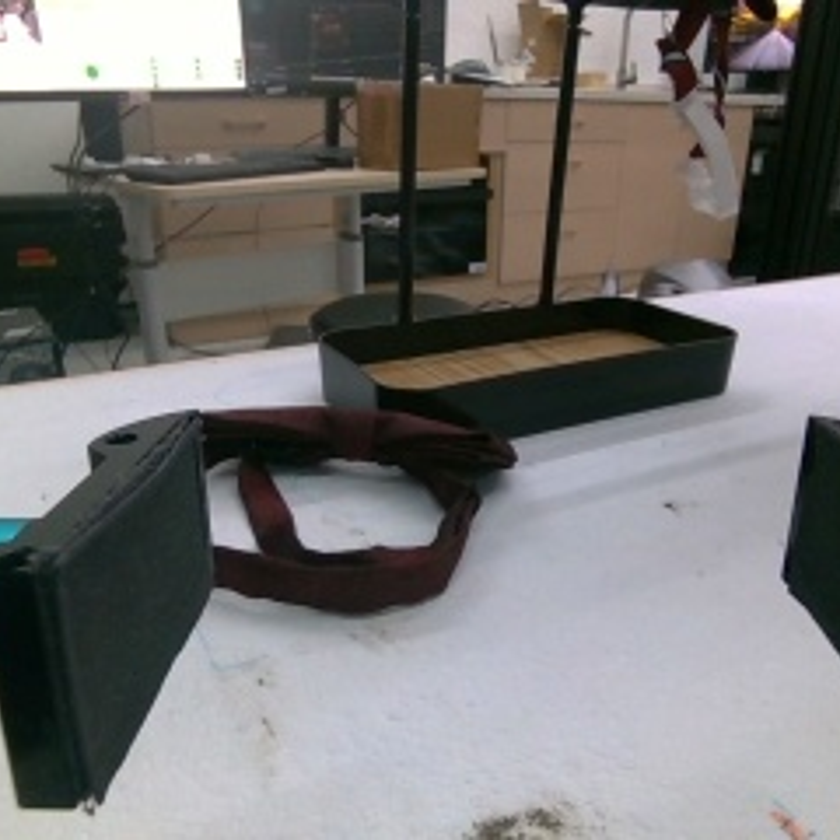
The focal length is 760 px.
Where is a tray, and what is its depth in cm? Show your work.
Location: (600, 379)
Endpoints: (327, 395), (734, 345)
Apparent size = √((734 - 327)² + (395 - 345)²) = 410 px
True size ≈ 20.1 cm
Distance = focal length · true size / apparent size = 760 · 20.1 / 410 = 37.3 cm
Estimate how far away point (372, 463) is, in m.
0.310
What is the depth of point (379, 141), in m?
1.667
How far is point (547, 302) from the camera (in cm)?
43.9
